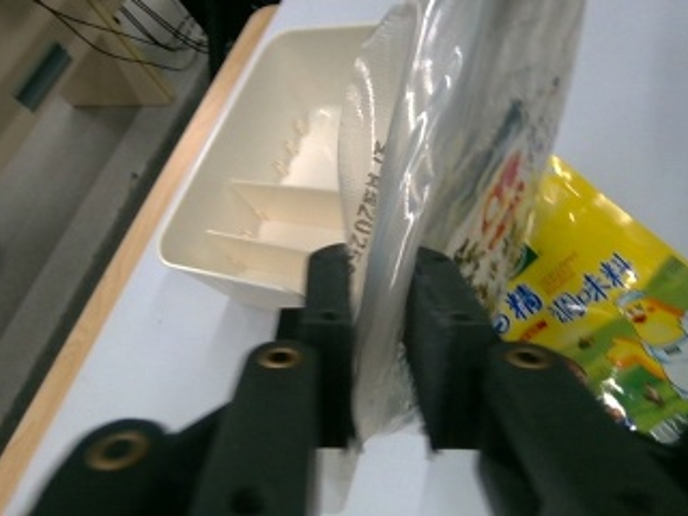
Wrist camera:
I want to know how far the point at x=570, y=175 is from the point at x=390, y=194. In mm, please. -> 290mm
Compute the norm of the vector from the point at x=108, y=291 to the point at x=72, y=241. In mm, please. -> 1202mm
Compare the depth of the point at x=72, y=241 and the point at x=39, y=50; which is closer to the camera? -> The point at x=39, y=50
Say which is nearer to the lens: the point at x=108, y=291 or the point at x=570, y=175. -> The point at x=570, y=175
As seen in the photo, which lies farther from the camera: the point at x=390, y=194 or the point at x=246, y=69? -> The point at x=246, y=69
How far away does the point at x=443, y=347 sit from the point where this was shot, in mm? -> 76mm
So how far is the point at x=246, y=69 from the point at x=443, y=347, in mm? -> 563mm
